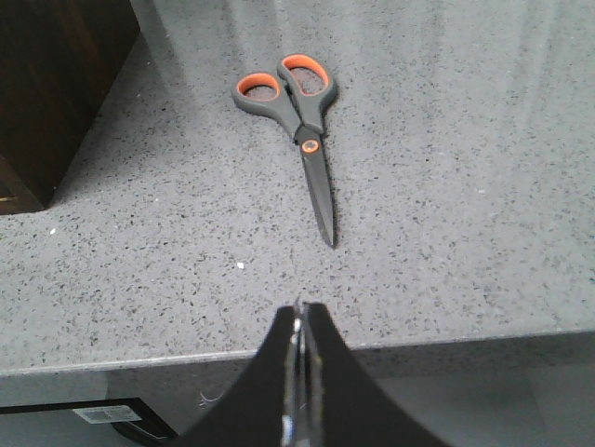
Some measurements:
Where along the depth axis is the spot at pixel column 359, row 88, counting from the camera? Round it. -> Depth: 35cm.
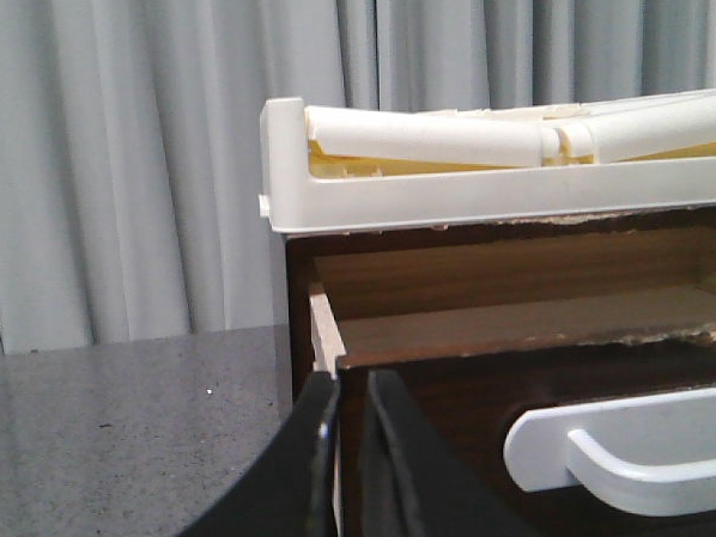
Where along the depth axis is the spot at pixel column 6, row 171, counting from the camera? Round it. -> Depth: 73cm.
